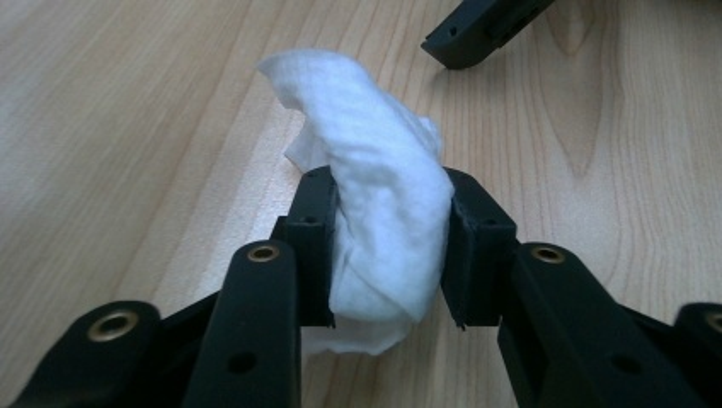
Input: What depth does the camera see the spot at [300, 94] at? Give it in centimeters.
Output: About 8.7 cm from the camera.
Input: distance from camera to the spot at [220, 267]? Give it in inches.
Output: The spot at [220, 267] sits about 4.3 in away.
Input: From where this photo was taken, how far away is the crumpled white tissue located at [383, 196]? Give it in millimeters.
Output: Looks like 81 mm.
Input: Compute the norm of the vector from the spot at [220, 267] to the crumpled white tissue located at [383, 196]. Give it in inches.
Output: They're about 2.3 in apart.
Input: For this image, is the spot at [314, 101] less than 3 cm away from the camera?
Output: nope
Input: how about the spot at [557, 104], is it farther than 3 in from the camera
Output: yep
